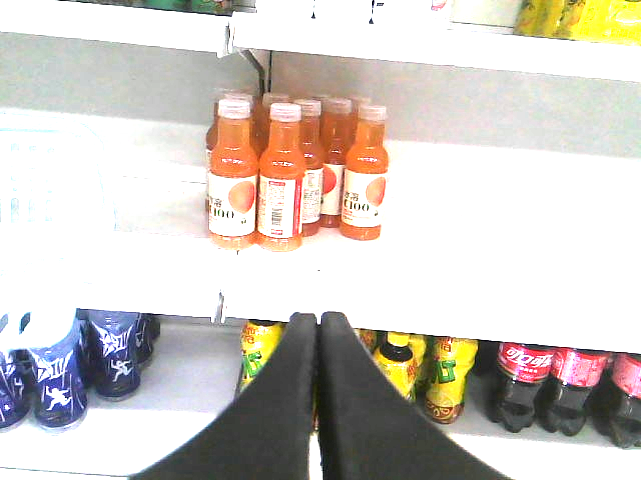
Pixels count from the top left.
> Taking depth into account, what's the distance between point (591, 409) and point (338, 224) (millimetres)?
530
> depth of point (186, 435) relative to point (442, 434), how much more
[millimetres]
689
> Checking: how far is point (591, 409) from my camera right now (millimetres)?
836
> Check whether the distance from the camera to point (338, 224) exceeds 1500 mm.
No
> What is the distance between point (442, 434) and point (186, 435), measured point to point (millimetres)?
778
